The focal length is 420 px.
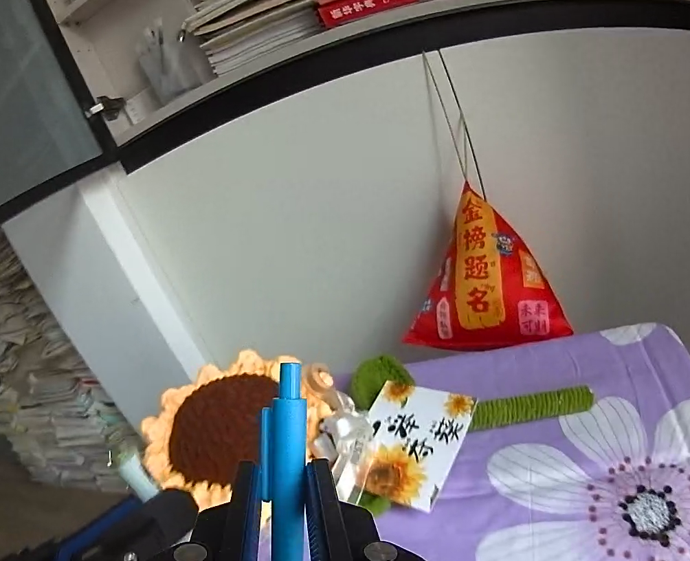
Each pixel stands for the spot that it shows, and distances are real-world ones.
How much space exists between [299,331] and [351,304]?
103 mm

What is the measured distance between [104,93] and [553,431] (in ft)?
2.576

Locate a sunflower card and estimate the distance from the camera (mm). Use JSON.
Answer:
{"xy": [416, 450], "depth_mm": 310}

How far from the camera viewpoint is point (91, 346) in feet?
2.294

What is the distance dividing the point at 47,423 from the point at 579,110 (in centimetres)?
151.2

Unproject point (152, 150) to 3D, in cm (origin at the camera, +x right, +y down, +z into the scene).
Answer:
(-29.2, -21.7, 60.2)

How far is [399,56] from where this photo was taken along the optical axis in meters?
0.502

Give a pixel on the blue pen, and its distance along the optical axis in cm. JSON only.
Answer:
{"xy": [289, 546], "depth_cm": 10.5}

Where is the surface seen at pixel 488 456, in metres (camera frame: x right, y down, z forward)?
(0.122, 0.137, 0.312)

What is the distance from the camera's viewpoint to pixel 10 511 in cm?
113.9

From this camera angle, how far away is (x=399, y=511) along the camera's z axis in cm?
29.0

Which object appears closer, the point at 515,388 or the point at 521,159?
the point at 515,388

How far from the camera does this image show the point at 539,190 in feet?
1.774

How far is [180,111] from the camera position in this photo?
1.870 ft

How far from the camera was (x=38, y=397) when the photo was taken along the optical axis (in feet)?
3.183

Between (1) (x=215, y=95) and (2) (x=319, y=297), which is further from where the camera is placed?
(2) (x=319, y=297)

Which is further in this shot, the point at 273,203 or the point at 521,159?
the point at 273,203

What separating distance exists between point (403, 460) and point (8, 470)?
2113mm

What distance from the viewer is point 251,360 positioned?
448mm
